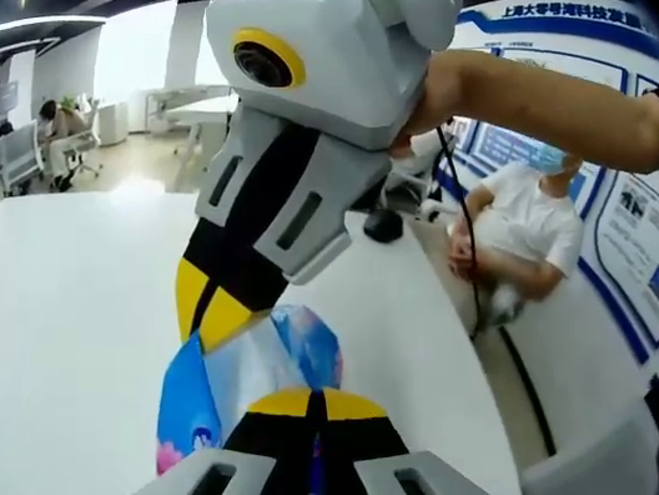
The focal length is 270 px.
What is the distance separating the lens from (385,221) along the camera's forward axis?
1.486 ft

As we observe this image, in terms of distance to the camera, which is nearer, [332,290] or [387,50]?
[387,50]

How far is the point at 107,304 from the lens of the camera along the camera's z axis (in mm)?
214

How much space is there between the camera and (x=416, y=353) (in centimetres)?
26.4

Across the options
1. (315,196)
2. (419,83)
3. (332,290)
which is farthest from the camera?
(332,290)

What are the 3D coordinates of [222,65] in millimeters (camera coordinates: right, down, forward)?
(-40, -71, 78)

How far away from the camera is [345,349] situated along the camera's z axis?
25.2cm

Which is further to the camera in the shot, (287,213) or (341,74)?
(287,213)

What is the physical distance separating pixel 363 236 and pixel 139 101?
15.059ft

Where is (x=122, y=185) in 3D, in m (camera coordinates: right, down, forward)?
(-2.034, -0.660, 1.978)

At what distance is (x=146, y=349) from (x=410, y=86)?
276mm

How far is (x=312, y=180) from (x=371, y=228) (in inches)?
13.75

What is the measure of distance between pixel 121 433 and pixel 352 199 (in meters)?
0.240

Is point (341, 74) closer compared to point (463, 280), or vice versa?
point (341, 74)

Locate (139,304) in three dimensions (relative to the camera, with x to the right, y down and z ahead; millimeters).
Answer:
(-208, 59, 229)

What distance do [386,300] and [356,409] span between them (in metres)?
0.254

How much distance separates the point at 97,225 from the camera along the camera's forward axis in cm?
31.5

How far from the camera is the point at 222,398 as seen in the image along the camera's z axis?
96 mm

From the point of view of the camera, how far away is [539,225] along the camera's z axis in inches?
27.12

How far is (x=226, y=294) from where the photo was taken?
10.6 centimetres

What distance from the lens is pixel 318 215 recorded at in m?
0.103

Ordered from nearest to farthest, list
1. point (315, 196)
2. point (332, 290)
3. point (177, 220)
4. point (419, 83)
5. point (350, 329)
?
point (419, 83), point (315, 196), point (350, 329), point (332, 290), point (177, 220)

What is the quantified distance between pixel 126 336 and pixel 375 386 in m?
0.251
